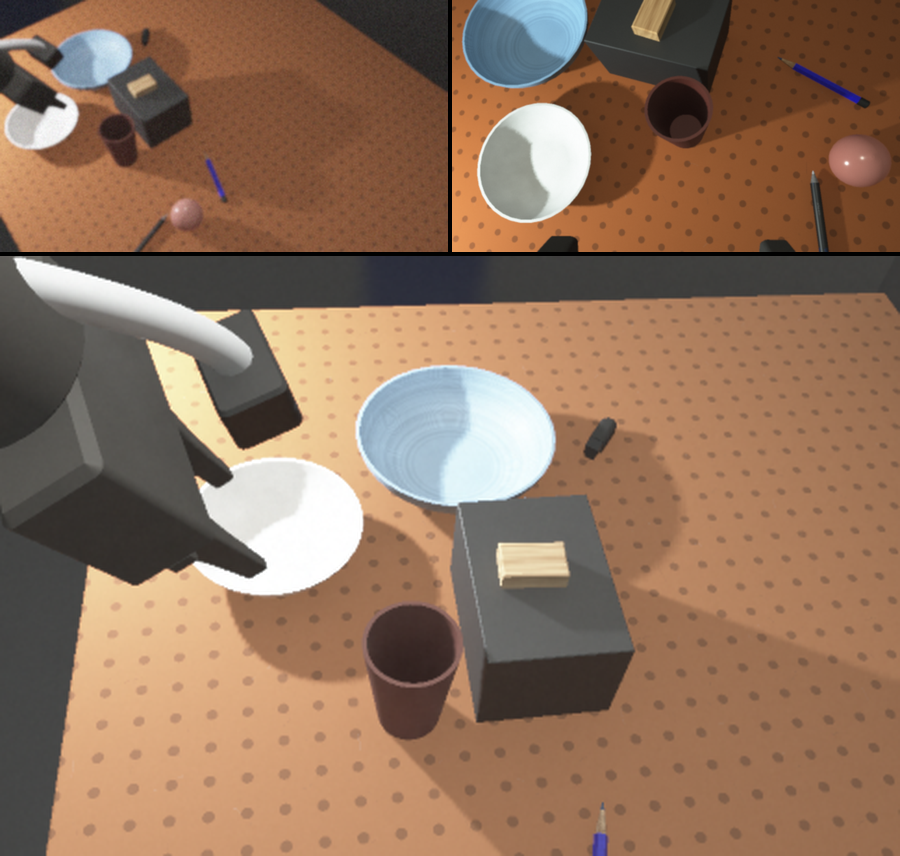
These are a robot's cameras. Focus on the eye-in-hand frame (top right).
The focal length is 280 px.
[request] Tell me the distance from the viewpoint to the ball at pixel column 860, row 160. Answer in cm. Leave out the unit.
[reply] 28.3
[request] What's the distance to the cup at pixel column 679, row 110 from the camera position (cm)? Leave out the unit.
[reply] 35.4
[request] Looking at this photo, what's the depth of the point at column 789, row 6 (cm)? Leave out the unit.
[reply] 39.3
